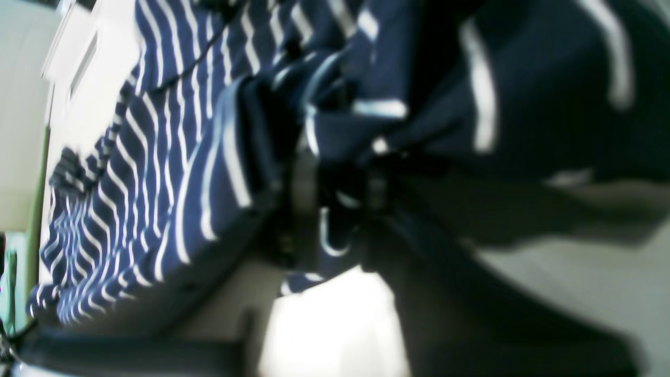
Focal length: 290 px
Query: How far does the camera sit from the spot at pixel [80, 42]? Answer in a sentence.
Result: From where the picture was taken, the spot at pixel [80, 42] is about 52.0 centimeters away.
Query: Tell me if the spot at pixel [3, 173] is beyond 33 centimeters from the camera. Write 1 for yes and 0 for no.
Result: 1
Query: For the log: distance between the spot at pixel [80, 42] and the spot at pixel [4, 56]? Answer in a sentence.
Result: The straight-line distance between the spot at pixel [80, 42] and the spot at pixel [4, 56] is 46.9 centimeters.
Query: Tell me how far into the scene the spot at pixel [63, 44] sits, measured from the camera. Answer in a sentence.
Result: The spot at pixel [63, 44] has a depth from the camera of 60.2 centimeters.
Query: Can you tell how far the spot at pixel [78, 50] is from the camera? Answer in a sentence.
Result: The depth of the spot at pixel [78, 50] is 52.1 centimeters.
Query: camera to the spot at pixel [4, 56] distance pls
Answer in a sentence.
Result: The spot at pixel [4, 56] is at a depth of 73.8 centimeters.
